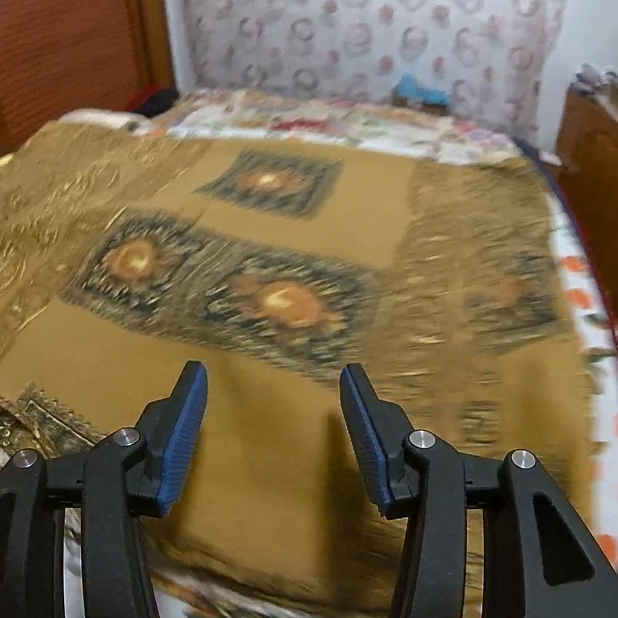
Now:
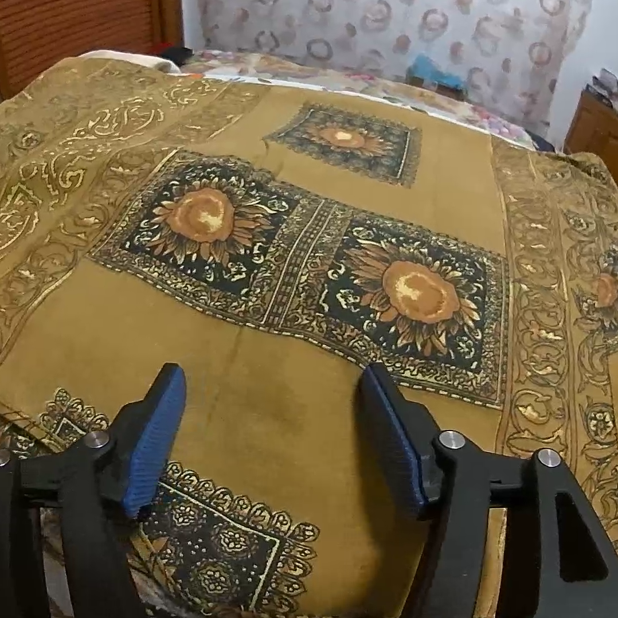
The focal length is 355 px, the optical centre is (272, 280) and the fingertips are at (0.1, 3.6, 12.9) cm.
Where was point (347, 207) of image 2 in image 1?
[249, 243]
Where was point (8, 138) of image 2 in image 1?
[2, 201]
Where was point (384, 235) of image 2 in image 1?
[272, 263]
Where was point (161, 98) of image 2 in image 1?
[124, 158]
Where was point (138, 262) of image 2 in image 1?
[89, 297]
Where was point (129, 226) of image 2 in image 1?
[86, 271]
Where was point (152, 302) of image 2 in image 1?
[95, 324]
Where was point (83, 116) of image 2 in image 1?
[61, 179]
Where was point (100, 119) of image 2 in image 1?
[73, 181]
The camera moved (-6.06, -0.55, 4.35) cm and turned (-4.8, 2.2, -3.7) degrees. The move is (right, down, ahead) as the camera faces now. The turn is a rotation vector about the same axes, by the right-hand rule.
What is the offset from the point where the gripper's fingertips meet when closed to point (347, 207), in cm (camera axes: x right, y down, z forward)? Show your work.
In image 1: (249, 243)
Lens distortion: small
Corrected for the turn = (249, 243) rotated by (4.8, -2.2, 3.7) degrees = (238, 211)
Disparity in x = 238 - 347 = -109 px
Pixels from centre = 238 - 272 = -34 px
Depth = (focal length × move right - pixels from centre × move ahead) / disparity = (355 × (-6.06) - (-34) × 4.35) / (-109) = (-2151.3 - (-147.9)) / (-109) = -2003.4 / (-109) = 18.4 cm
Right of the camera = (x - centre x) × depth / focal length = (347 - 272) × 18.4 / 355 = 3.9 cm
Down from the camera = (y - centre y) × depth / focal length = (207 - 280) × 18.4 / 355 = -3.8 cm
Offset = (right, down, depth) - fingertips = (3.9, -3.8, 18.4) - (0.1, 3.6, 12.9) = (3.8, -7.4, 5.5) cm
Between the fingers? no
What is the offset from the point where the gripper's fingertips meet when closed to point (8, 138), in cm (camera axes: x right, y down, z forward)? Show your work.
In image 1: (2, 201)
Lens distortion: too large to triangulate
Estimated depth ≈ 20.6 cm
Right of the camera ≈ -20.9 cm
Down from the camera ≈ -11.2 cm
Offset = (right, down, depth) - fingertips = (-20.9, -11.2, 20.6) - (0.1, 3.6, 12.9) = (-21.0, -14.8, 7.7) cm
Between the fingers? no
